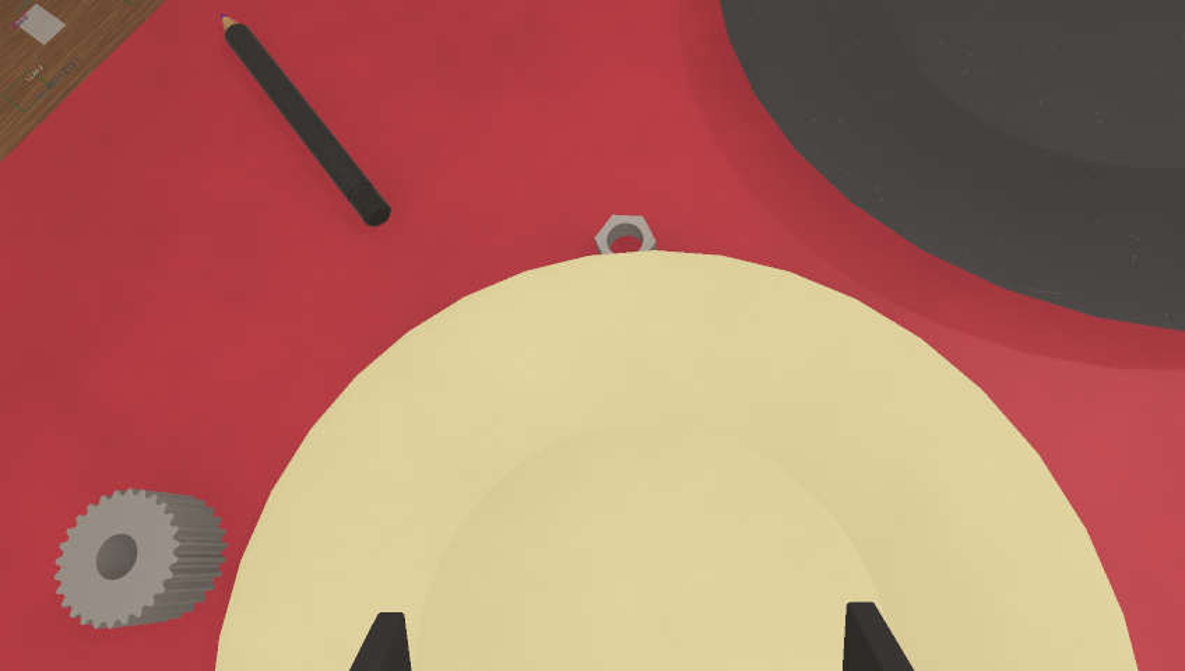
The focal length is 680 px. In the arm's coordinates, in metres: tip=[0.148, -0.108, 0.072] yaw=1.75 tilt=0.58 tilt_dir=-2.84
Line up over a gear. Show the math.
Gear: at (160, 569)
Going straight down, the gripper lands at: (651, 615)
Error right in the picture ≈ -0.127 m
Error up in the picture ≈ 0.014 m
Picture right, in the arm's axes = (cos(yaw), sin(yaw)) = (cos(1.75), sin(1.75)) = (-0.178, 0.984)
Picture up, in the arm's axes = (-sin(yaw), cos(yaw)) = (-0.984, -0.178)
Move = error right × picture right + error up × picture up = -0.127 × (-0.178, 0.984) + 0.014 × (-0.984, -0.178) = (0.009, -0.127) m
New position = tip + move = (0.148, -0.108) + (0.009, -0.127) = (0.157, -0.235) m
Distance to move = √(0.009² + (-0.127)²) = 0.127 m
Already lined up (within 0.02 m)? 0.127 ≥ 0.02, so no
